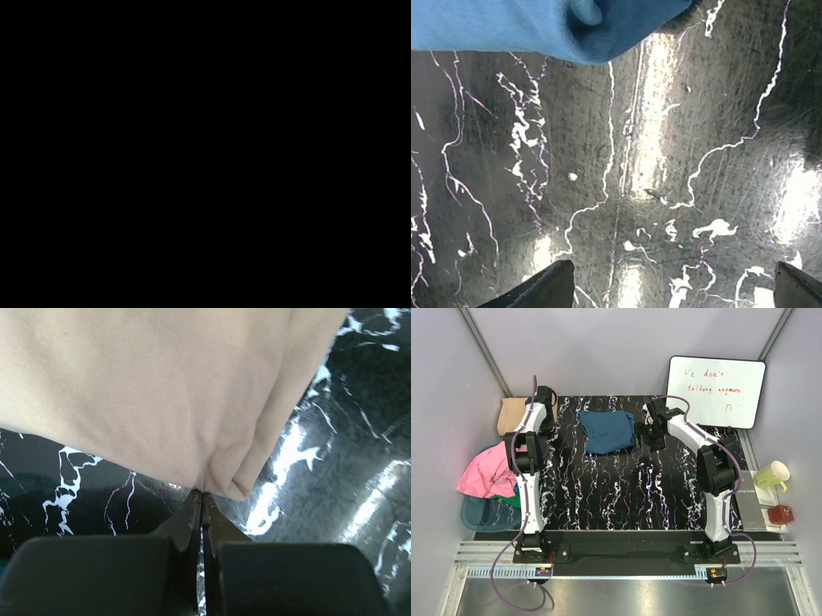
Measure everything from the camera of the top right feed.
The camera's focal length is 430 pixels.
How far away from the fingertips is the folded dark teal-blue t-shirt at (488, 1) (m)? about 0.112 metres
